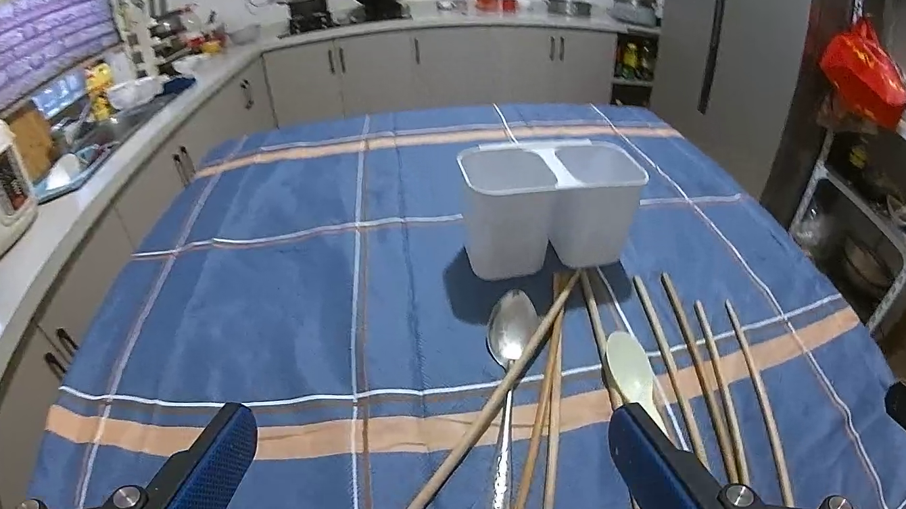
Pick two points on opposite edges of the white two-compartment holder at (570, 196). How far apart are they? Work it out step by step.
True size ~ 10.6 cm
Opposite edges: (550, 142), (561, 260)
Size in the image = sqrt((561 - 550)**2 + (260 - 142)**2) = 119 px
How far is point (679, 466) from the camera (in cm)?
7.4
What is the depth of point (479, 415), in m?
0.254
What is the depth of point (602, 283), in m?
0.348
